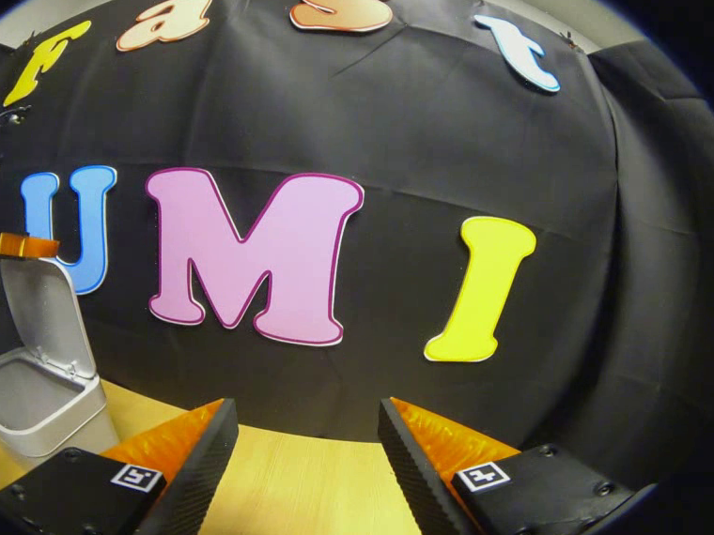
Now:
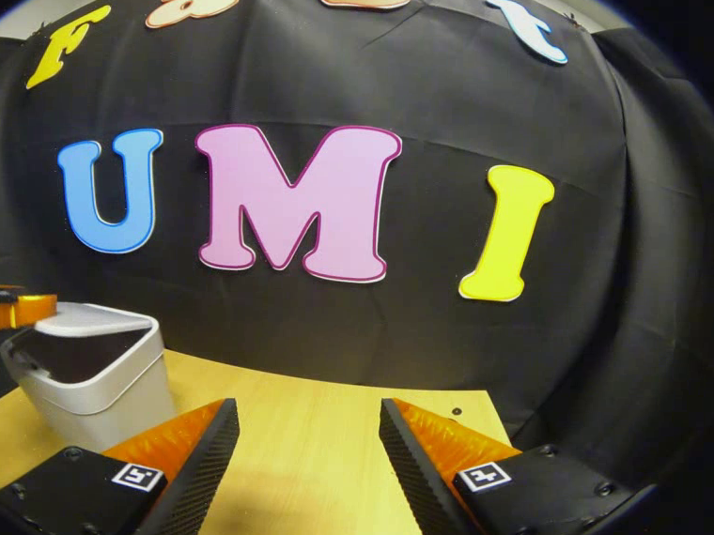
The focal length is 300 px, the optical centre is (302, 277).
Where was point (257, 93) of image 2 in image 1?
[213, 132]
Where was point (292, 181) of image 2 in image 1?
[242, 235]
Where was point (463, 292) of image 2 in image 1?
[429, 355]
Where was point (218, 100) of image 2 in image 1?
[173, 139]
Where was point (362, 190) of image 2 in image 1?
[317, 247]
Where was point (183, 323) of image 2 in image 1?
[136, 371]
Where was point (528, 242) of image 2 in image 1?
[504, 300]
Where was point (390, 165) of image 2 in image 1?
[349, 220]
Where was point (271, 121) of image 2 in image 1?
[224, 166]
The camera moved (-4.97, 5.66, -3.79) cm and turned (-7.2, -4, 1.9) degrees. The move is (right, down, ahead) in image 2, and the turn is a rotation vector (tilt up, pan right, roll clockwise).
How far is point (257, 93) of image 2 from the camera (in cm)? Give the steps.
In image 1: (213, 132)
Lens distortion: too large to triangulate
Estimated depth ~ 44.3 cm
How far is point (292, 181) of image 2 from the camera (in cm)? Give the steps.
In image 1: (242, 235)
Lens distortion: too large to triangulate
Estimated depth ~ 50.5 cm
